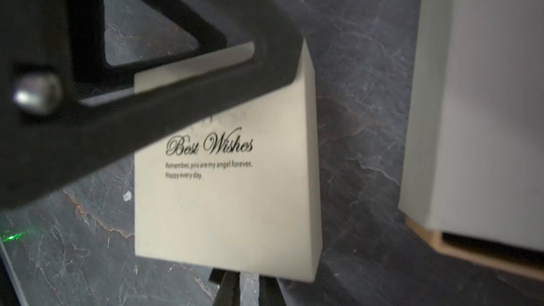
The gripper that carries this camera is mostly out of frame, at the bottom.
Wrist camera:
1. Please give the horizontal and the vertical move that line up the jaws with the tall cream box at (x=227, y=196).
Left: 0.7cm, up: 4.1cm
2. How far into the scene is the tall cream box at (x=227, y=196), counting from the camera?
8.0cm
